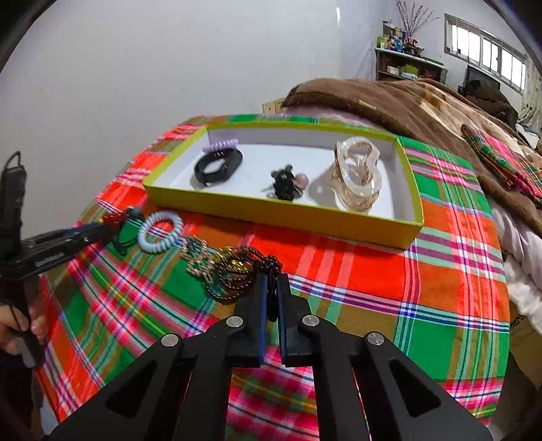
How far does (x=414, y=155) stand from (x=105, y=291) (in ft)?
1.38

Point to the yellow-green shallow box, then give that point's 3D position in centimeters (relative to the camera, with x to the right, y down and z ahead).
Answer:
(281, 214), at (1.0, -1.1, 16.5)

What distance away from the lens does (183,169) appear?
0.858ft

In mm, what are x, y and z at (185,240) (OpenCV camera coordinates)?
(-79, 11, 183)

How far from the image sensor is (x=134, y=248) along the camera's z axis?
188 millimetres

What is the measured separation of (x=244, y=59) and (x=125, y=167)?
88.6cm

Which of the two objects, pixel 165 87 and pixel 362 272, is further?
pixel 165 87

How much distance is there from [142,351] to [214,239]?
0.12 m

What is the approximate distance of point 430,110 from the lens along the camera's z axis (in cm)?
39.8

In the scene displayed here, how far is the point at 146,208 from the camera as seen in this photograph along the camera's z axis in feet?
0.74

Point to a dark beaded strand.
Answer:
(271, 266)

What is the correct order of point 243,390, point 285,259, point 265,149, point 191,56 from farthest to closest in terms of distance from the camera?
1. point 191,56
2. point 265,149
3. point 285,259
4. point 243,390

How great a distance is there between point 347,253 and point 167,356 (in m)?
0.14

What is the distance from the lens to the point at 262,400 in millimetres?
96

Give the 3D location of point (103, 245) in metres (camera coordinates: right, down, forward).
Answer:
(-0.205, 0.021, 0.197)

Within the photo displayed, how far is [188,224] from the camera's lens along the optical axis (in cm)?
19.8

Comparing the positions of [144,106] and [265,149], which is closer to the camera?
[265,149]

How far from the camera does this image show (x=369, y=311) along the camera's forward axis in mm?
125

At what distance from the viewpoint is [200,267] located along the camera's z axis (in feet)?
0.54
